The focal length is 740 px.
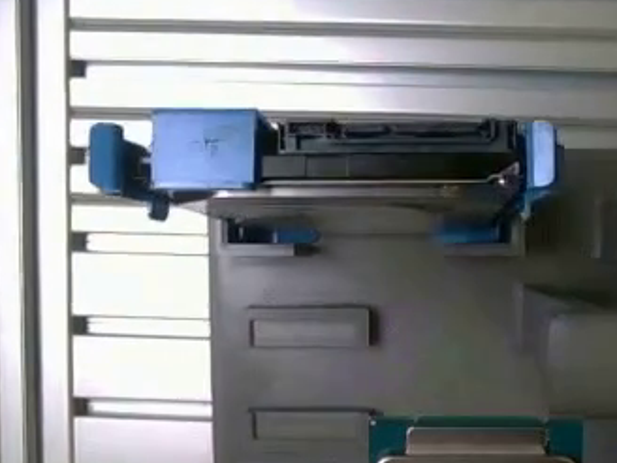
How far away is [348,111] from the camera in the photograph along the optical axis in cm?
34.8

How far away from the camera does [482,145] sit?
0.608 ft

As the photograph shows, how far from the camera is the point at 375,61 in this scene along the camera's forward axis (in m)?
0.346

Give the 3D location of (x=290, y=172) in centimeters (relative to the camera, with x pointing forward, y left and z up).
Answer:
(19.3, 0.4, 1.5)

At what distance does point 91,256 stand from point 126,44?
10.0 centimetres

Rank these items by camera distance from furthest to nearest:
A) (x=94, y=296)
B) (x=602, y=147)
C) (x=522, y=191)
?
(x=94, y=296) → (x=602, y=147) → (x=522, y=191)

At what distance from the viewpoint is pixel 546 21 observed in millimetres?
333

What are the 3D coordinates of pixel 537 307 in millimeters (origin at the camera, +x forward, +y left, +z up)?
(268, -85, -28)

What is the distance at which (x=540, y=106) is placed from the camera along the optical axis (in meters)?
0.333

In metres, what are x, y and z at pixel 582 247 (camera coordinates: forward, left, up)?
(0.320, -0.122, -0.007)

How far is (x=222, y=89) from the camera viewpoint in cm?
35.8

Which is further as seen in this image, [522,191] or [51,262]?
[51,262]

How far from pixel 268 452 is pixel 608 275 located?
17.5 cm

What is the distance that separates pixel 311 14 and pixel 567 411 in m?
0.228

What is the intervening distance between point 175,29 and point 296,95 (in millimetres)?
63

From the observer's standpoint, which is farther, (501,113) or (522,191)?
(501,113)

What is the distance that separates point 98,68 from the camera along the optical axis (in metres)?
0.369

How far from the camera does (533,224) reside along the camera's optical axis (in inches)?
12.80

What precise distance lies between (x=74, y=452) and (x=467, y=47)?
26.7cm

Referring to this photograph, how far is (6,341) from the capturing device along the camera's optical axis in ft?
1.212

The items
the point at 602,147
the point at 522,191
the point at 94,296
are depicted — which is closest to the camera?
the point at 522,191

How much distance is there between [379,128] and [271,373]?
17.7cm

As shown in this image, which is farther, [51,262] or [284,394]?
[51,262]
